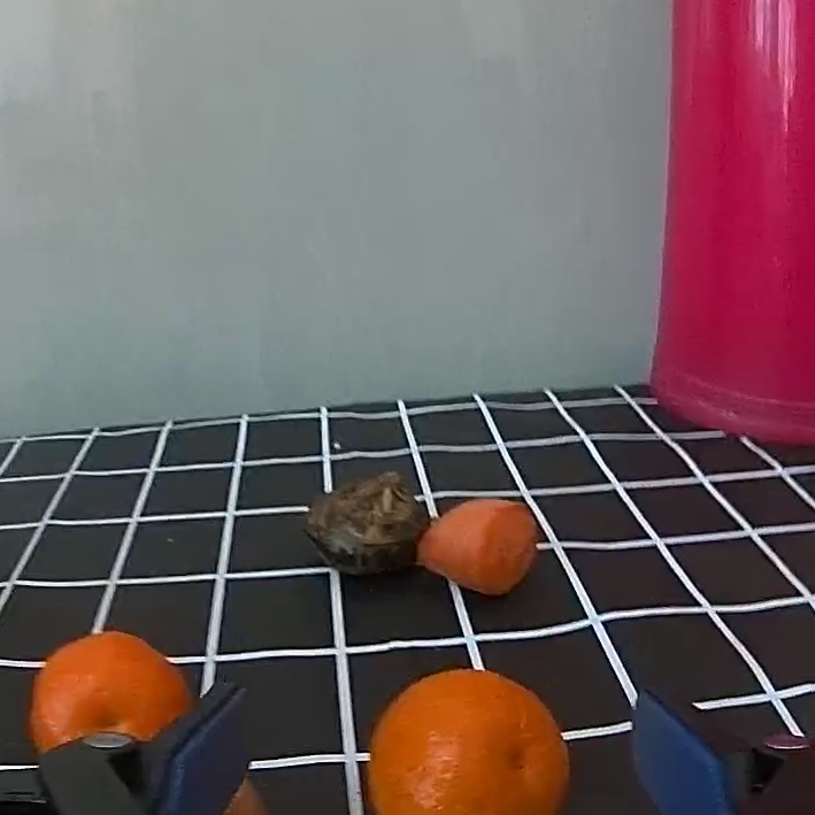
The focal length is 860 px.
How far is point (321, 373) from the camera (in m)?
0.465
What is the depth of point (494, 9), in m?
0.401
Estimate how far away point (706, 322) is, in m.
0.403
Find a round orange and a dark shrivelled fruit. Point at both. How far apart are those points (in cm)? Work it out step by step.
Round orange: at (470, 767), depth: about 16.5 cm
Dark shrivelled fruit: at (367, 523), depth: about 28.4 cm
Offset across the image: about 5.4 cm
Depth offset = 28.4 - 16.5 = 11.9 cm
Total distance = sqrt(offset across the image^2 + depth offset^2) = sqrt(5.4^2 + 11.9^2) = 13.1 cm
